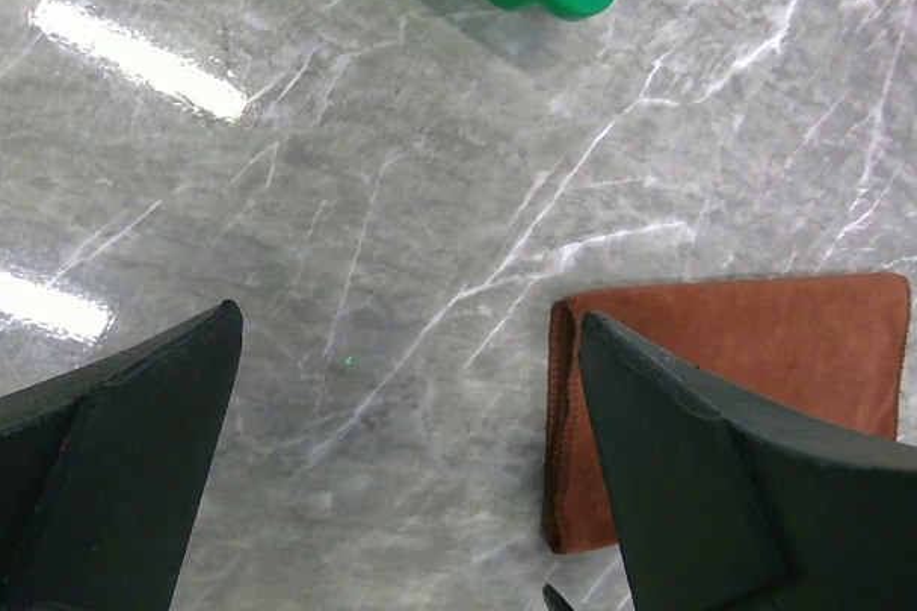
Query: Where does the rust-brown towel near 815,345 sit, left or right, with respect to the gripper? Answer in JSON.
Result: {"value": "right"}
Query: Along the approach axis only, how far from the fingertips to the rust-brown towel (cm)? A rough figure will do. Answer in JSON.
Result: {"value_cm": 12}
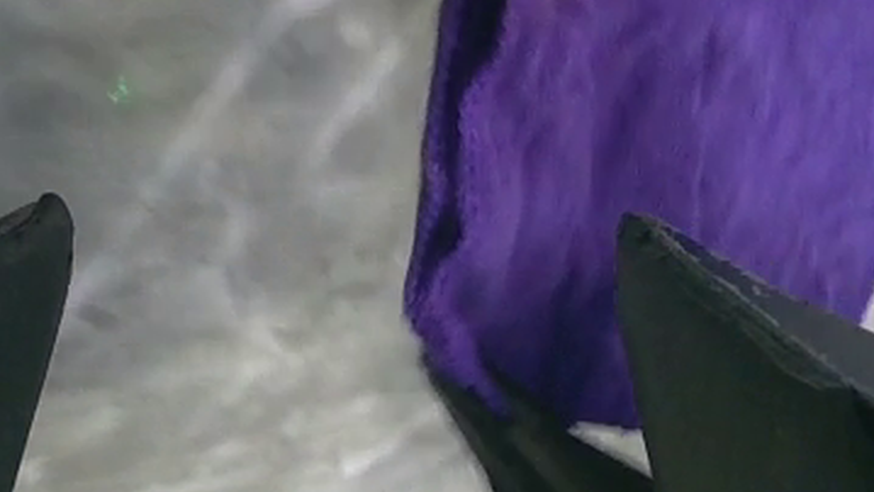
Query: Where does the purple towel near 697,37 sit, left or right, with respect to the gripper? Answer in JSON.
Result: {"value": "right"}
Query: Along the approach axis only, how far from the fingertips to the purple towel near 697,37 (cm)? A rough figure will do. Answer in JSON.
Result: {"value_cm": 10}
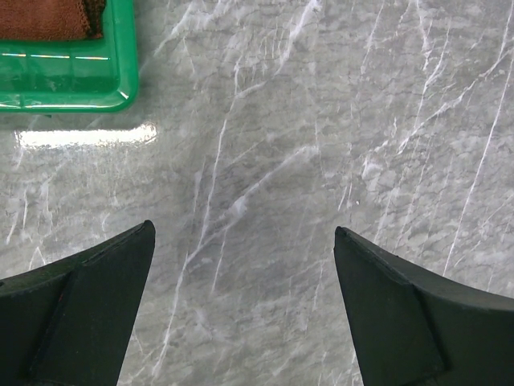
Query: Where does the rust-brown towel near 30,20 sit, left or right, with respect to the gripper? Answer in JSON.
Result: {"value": "left"}
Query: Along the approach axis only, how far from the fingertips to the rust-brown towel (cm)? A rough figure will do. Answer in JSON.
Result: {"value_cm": 14}
